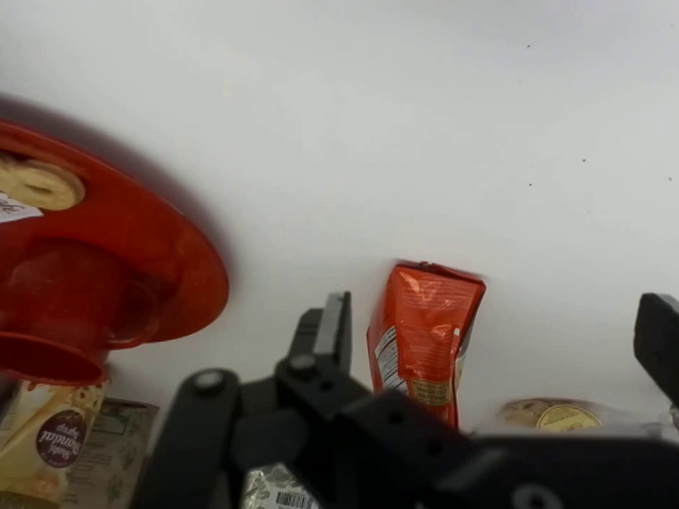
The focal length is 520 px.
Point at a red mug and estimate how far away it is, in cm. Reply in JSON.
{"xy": [76, 309], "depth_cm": 35.3}
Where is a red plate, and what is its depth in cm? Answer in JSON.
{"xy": [120, 220], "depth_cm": 35.5}
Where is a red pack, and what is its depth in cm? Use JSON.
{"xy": [422, 320], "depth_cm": 36.0}
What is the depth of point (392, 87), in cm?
26.7
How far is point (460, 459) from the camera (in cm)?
8.1
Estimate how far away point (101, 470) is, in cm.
60.9
